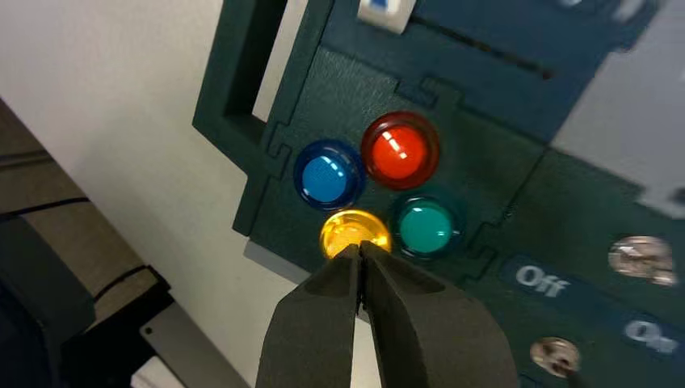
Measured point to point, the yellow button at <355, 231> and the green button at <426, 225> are 3 cm apart.
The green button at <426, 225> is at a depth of 14 cm.
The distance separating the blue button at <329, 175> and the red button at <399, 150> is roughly 3 cm.
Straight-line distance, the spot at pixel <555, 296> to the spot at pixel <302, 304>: 12 cm.
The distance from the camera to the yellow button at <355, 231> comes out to 15 cm.
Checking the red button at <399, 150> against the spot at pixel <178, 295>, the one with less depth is the red button at <399, 150>.
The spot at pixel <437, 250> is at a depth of 14 cm.
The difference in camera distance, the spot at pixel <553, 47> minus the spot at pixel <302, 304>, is 4 cm.
